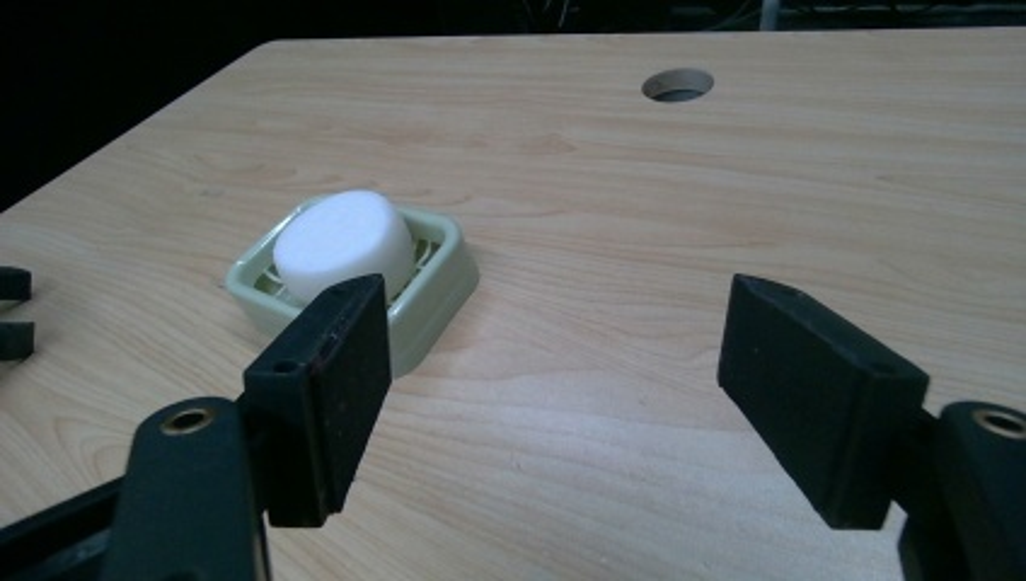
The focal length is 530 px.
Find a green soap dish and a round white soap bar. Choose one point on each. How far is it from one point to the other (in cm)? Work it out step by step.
Green soap dish: pixel (429, 301), depth ≈ 25.1 cm
Round white soap bar: pixel (344, 240), depth ≈ 24.8 cm
Difference in the image plane ≈ 4.9 cm
Depth difference = 25.1 - 24.8 = 0.3 cm
Straight-line distance = √(difference in the image plane² + depth difference²) = √(4.9² + 0.3²) = 4.9 cm
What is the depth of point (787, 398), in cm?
8.2
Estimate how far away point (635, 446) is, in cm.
20.3
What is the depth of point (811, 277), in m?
0.239
